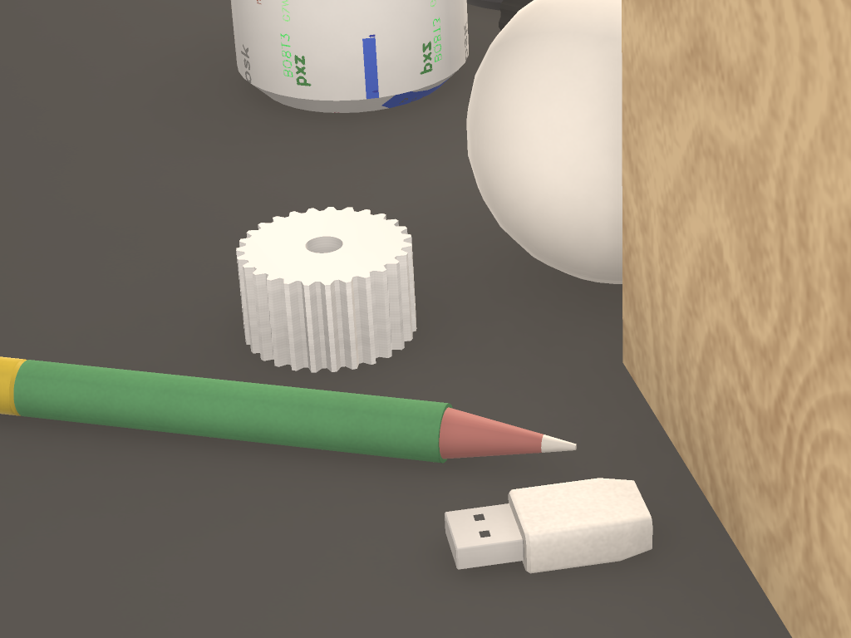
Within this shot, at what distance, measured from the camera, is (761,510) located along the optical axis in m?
0.35

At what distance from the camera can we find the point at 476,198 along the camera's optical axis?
0.50 metres

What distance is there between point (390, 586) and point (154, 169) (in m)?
0.19

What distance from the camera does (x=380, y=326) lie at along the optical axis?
0.43 meters

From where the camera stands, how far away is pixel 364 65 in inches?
21.19

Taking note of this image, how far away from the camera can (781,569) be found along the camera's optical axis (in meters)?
0.35

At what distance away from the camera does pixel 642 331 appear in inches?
16.14

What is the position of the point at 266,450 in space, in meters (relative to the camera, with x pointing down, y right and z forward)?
(0.025, -0.031, 0.405)

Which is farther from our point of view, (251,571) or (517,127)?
(517,127)

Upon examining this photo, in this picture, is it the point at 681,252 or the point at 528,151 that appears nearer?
the point at 681,252

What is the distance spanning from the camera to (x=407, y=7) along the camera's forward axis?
53.5cm

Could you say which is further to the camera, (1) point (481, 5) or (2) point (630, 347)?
(1) point (481, 5)

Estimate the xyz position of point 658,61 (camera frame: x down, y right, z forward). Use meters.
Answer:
(-0.046, 0.042, 0.374)

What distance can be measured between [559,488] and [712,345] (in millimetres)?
37

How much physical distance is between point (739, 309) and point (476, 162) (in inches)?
4.22

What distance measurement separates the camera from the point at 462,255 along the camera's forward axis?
0.47 metres

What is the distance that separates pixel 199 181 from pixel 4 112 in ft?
0.25
